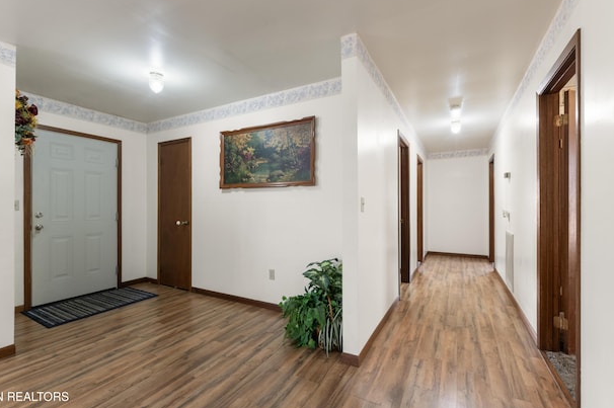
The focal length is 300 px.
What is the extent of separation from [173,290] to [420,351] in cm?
326

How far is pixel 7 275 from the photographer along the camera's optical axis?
2.32 m

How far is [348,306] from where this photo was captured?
7.46 feet

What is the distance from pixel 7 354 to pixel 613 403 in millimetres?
3752

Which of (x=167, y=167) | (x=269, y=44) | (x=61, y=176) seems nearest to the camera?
(x=269, y=44)

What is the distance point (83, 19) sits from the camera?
1953 millimetres

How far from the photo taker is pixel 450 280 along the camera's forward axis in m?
4.70

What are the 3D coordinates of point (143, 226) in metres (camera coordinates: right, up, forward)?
(-2.48, -0.33, 4.54)

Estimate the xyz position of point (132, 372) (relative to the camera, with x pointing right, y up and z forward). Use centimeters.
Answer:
(-124, -119, 214)

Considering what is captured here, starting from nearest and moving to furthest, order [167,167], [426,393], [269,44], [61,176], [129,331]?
[426,393], [269,44], [129,331], [61,176], [167,167]

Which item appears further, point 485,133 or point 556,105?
point 485,133

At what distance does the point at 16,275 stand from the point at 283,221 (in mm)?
2962

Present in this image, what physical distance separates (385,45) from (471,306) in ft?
9.82

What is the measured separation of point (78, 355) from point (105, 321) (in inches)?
28.3

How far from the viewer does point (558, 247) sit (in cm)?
233

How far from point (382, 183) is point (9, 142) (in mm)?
3145

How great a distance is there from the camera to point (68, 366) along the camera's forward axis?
220cm

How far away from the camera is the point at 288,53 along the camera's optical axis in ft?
8.02

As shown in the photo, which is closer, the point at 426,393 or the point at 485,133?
the point at 426,393

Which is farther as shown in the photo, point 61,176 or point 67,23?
point 61,176

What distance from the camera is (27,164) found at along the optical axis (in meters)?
3.32

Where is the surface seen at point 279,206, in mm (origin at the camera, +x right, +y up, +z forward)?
(-315, -20, 3393)

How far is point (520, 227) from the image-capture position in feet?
10.3
